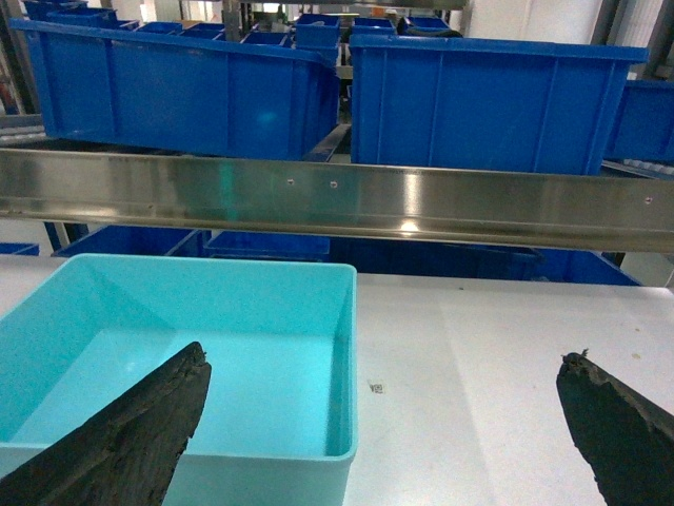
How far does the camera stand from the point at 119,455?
0.067 meters

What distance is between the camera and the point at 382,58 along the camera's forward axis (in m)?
0.508

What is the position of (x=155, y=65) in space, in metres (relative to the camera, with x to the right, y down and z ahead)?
(-0.290, -0.299, 0.643)

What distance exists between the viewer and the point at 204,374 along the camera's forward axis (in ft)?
0.327

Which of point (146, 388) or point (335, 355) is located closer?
point (146, 388)

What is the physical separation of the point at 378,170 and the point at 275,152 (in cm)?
22.0

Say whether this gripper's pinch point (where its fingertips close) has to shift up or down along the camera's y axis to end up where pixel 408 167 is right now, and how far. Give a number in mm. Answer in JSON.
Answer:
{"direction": "up", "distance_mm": 145}

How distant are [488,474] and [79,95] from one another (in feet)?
2.513

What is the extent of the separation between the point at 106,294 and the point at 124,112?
34.5cm

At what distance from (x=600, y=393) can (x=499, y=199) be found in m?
0.512

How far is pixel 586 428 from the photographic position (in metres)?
0.090

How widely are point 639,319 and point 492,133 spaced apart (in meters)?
0.331

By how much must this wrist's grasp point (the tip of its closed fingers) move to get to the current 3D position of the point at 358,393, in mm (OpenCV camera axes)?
(4, 115, 344)

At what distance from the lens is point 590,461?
9.0cm

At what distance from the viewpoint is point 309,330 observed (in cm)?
50.7

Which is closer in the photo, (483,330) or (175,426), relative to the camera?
(175,426)

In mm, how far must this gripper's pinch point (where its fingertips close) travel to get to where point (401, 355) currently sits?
410

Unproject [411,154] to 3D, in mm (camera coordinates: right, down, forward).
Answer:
(86, -141, 557)

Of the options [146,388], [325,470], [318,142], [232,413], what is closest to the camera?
[146,388]

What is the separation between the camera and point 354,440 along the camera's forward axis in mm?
275

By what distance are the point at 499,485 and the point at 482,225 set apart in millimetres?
329

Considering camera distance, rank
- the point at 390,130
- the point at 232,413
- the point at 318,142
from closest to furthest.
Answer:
the point at 232,413 < the point at 390,130 < the point at 318,142

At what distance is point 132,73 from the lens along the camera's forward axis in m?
0.649

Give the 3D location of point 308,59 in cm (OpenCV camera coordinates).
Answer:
(-5.6, -29.8, 62.3)

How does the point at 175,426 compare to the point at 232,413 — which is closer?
the point at 175,426

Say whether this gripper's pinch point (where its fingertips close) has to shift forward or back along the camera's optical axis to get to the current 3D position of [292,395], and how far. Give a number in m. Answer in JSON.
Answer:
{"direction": "forward", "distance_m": 0.333}

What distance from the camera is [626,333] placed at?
1.834ft
